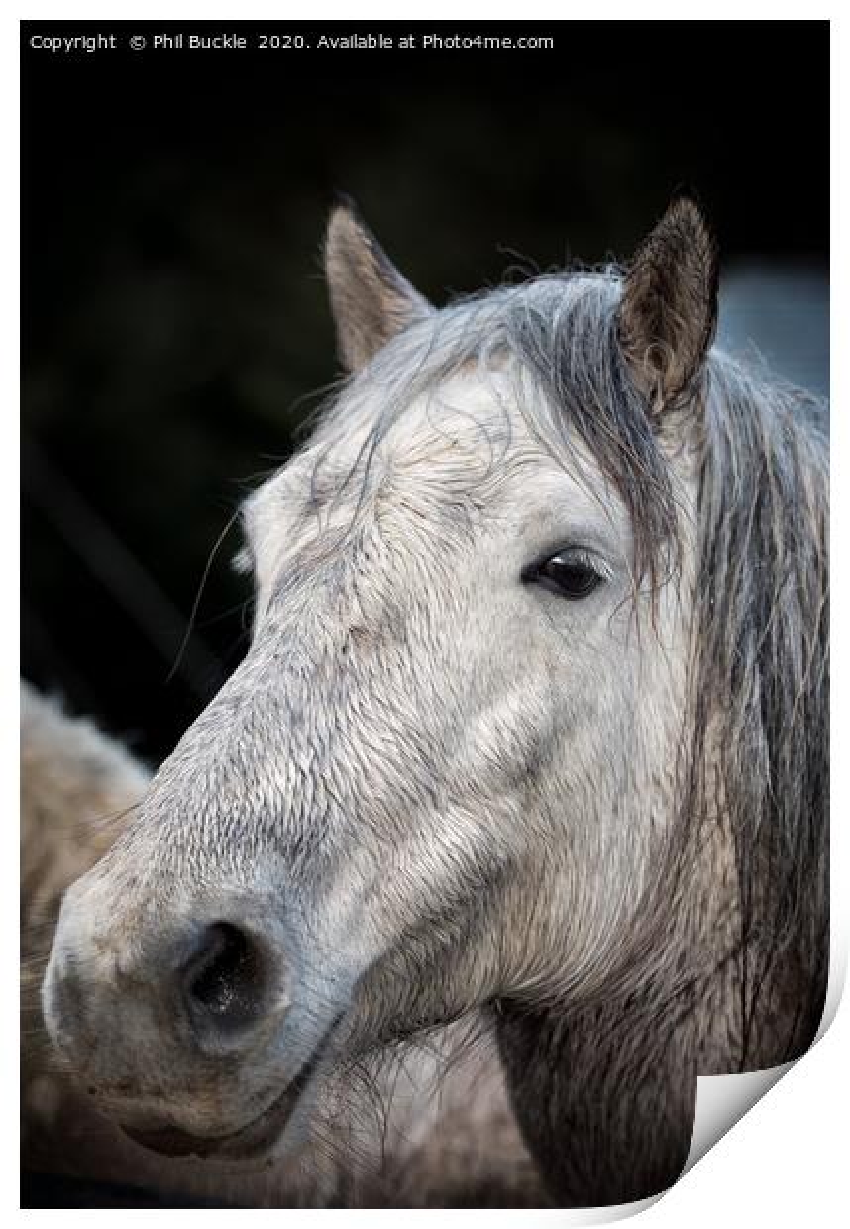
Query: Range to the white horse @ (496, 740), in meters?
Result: 1.26 m
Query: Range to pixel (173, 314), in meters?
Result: 1.50 m
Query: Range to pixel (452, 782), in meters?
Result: 1.25 m
